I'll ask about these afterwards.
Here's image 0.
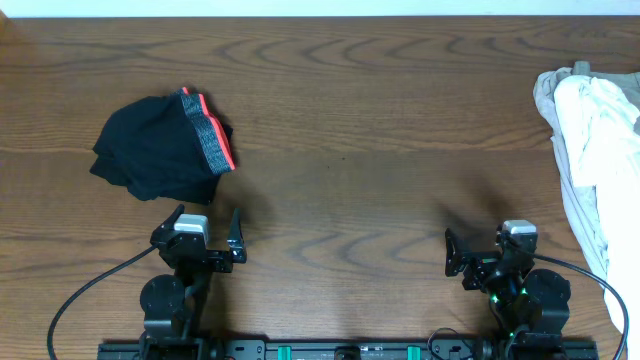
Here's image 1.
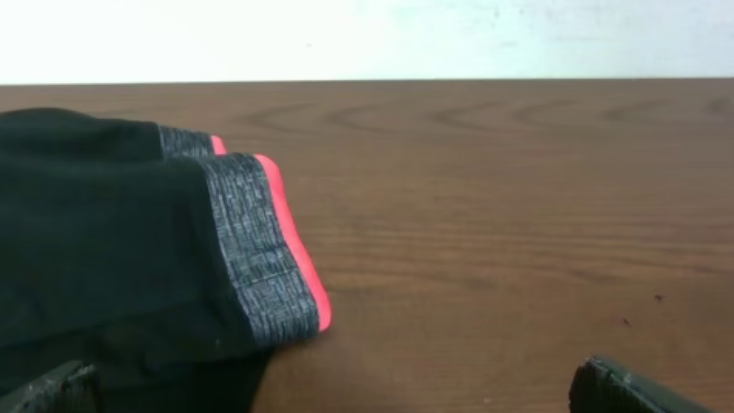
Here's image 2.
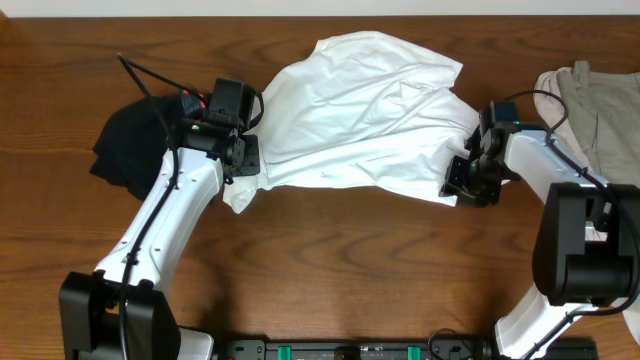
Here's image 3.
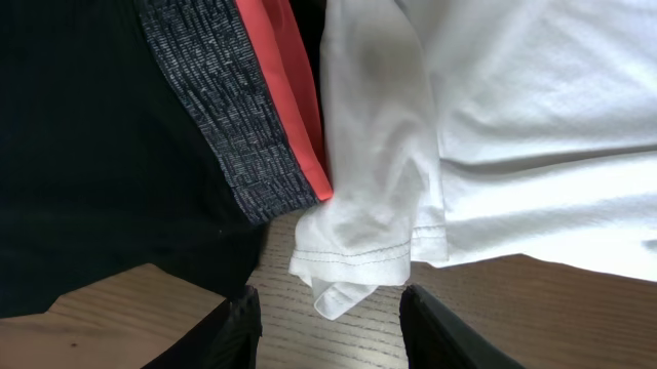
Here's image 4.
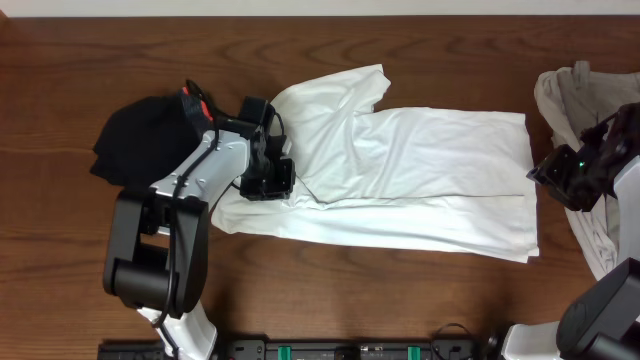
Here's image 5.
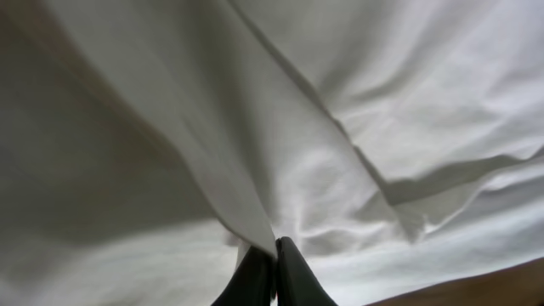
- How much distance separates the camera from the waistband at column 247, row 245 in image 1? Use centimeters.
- 25.4 centimeters
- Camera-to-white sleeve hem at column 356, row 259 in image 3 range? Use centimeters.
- 17.0 centimeters
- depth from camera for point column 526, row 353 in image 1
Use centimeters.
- 29.9 centimeters
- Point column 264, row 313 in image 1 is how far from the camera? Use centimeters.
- 23.9 centimeters
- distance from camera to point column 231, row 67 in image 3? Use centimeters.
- 12.5 centimeters
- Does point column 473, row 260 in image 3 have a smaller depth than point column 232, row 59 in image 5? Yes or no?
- No
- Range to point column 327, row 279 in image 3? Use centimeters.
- 18.1 centimeters
